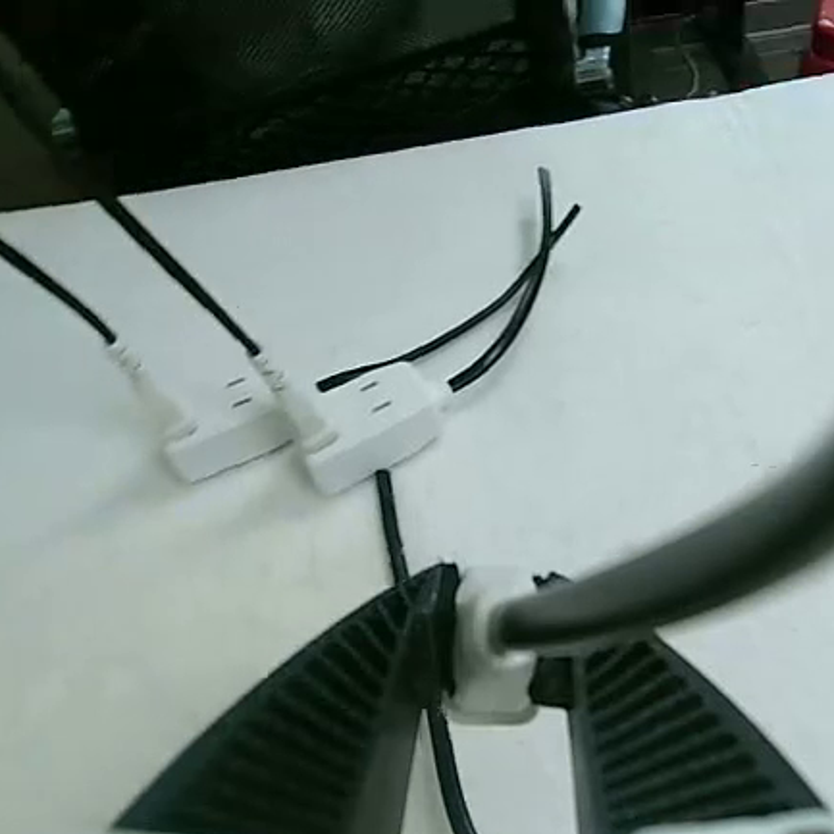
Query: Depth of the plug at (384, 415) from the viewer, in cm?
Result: 29.0 cm
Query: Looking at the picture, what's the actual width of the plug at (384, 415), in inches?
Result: 1.2 in
